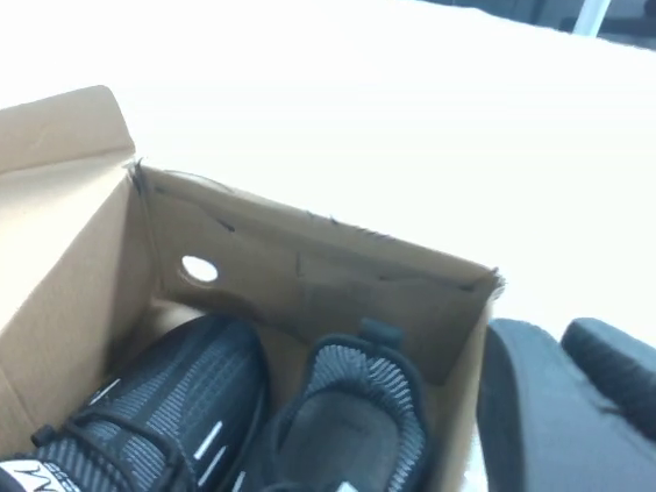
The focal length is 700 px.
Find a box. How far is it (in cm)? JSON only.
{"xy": [57, 244], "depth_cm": 33.8}
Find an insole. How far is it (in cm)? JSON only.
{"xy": [342, 439], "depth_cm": 34.3}
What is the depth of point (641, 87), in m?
0.660
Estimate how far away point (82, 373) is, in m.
0.391
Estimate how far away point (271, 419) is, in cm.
40.2
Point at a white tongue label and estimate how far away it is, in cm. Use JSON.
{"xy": [34, 475], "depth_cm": 29.0}
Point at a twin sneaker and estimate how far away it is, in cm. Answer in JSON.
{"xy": [176, 425], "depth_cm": 35.1}
